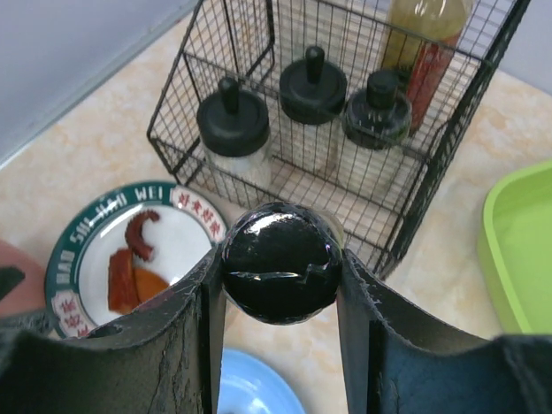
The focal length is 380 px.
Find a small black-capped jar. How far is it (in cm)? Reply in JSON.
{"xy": [376, 121], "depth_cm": 31.8}
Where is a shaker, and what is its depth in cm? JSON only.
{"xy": [233, 112], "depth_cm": 32.0}
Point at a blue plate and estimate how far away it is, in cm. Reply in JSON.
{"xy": [256, 392], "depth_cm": 36.1}
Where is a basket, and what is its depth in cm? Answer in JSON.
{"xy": [220, 51], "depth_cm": 55.5}
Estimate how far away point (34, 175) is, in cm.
47.4
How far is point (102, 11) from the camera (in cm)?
55.6
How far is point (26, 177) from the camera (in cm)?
47.4
